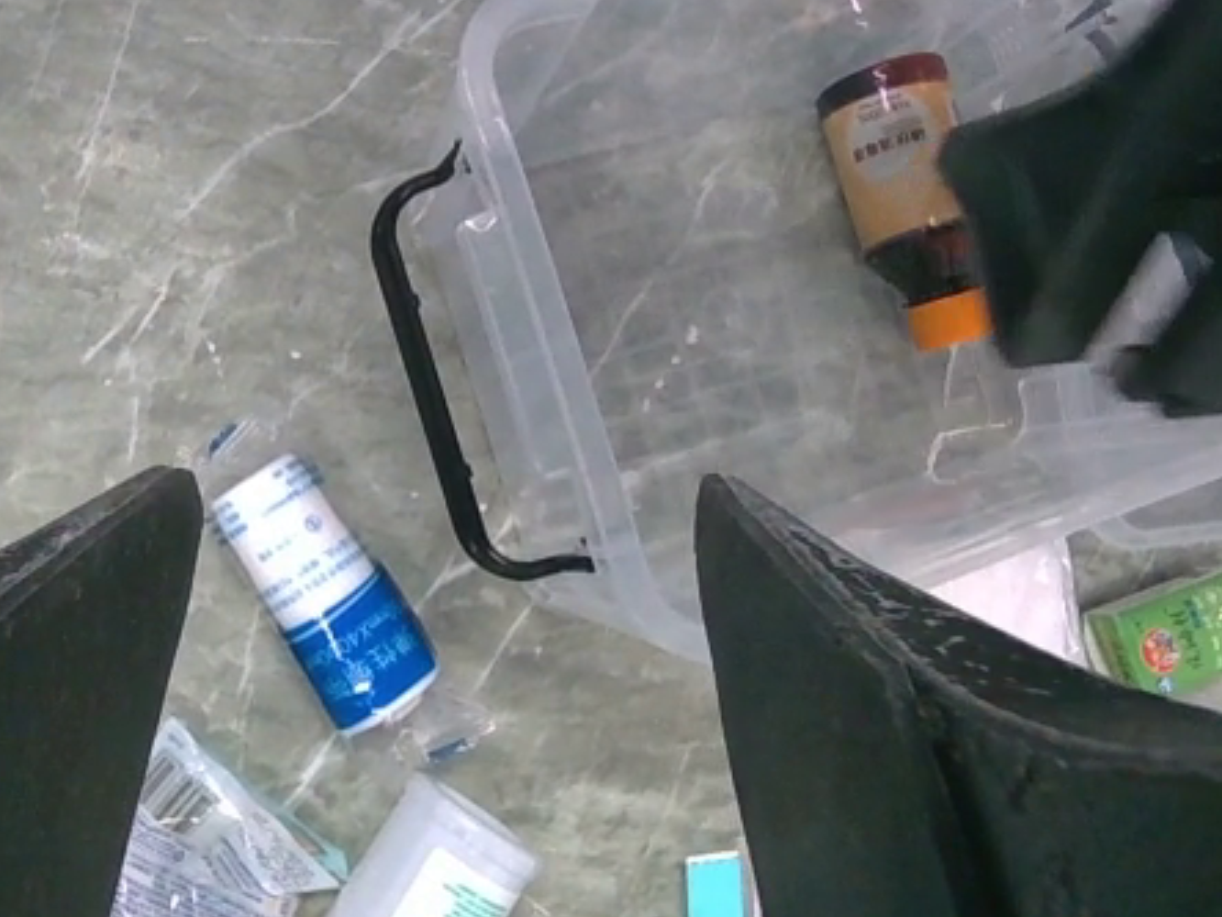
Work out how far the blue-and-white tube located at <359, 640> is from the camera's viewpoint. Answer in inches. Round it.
12in
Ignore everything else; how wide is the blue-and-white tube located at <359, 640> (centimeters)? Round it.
3cm
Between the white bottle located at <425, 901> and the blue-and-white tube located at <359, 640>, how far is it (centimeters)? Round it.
7cm
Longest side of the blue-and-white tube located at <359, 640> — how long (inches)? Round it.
3in
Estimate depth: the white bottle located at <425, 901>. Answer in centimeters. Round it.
29cm
